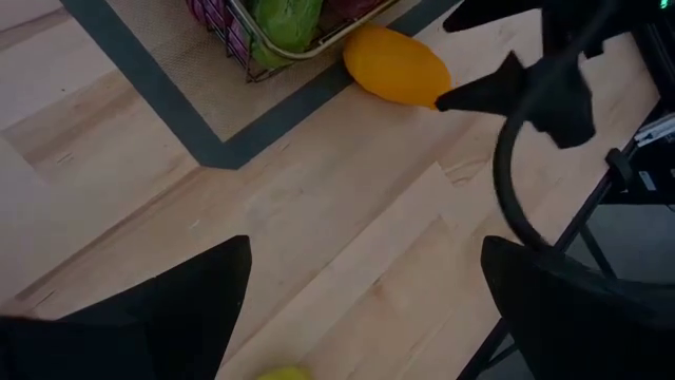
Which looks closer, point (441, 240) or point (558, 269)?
point (558, 269)

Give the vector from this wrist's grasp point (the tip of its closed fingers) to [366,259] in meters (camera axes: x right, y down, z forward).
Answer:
(0.016, 0.045, 0.225)

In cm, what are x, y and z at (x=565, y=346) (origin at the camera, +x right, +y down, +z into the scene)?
(4.9, 3.3, 7.3)

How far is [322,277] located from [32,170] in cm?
23.4

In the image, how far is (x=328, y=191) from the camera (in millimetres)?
322

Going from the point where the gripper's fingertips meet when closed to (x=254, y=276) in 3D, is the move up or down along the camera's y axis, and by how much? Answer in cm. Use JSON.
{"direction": "down", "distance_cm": 5.1}

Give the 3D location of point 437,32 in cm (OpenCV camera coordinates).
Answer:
(11.0, -18.2, 38.3)

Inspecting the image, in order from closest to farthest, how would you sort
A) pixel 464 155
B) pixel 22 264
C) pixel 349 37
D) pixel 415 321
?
pixel 22 264 → pixel 349 37 → pixel 415 321 → pixel 464 155

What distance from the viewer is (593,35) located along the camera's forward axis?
0.199m

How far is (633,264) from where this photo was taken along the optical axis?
1964mm

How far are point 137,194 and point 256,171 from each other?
3.66 inches

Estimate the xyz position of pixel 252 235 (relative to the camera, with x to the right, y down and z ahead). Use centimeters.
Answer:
(-7.5, 3.6, 29.3)

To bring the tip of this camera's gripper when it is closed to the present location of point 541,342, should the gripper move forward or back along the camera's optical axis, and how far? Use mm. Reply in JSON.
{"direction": "back", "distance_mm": 29}

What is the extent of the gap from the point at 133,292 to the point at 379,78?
0.284 metres

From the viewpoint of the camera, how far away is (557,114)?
19.4cm

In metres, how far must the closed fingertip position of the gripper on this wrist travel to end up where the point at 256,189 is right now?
0.206

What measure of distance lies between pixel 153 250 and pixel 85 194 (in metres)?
0.062

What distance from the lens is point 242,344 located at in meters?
0.285

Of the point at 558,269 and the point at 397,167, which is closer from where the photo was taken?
the point at 558,269

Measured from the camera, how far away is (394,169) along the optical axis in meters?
0.352

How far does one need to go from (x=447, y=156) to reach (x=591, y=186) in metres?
0.255

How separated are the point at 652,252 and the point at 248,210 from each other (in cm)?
264.9

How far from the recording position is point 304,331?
307 mm

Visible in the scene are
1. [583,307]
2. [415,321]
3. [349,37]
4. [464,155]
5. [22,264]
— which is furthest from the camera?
[464,155]

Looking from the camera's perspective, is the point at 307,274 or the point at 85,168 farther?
the point at 307,274

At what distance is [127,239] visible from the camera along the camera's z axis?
256 mm

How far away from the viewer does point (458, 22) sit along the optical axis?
300 mm
